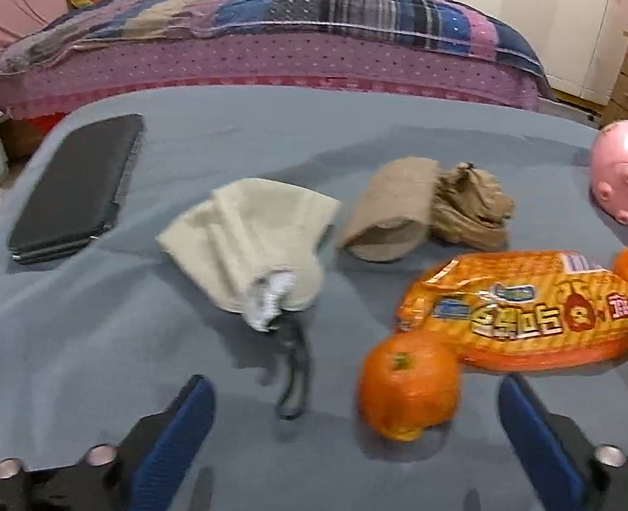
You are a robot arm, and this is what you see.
what depth is the point at (310,299) at
A: 17 centimetres
B: 71 centimetres
C: 35 centimetres
D: 8 centimetres
-> A
Which is at less depth: the point at (250,375) or the point at (524,68)?
A: the point at (250,375)
B: the point at (524,68)
-> A
What's the distance from my viewpoint to the point at (43,344)?
A: 32 centimetres
B: 7 centimetres
C: 15 centimetres
D: 70 centimetres
-> C
Taking depth into account, what's the distance between the point at (250,375) and the point at (310,299)?
A: 4 centimetres
B: 7 centimetres
C: 13 centimetres
-> A
Figure out whether the point at (555,35) or the point at (324,194) is nearer the camera.
A: the point at (324,194)
B: the point at (555,35)
-> A
If you measured straight from the point at (324,194) to the point at (524,68) with a ruler, what would you get?
A: 106 centimetres
B: 51 centimetres
C: 35 centimetres
D: 74 centimetres
-> A
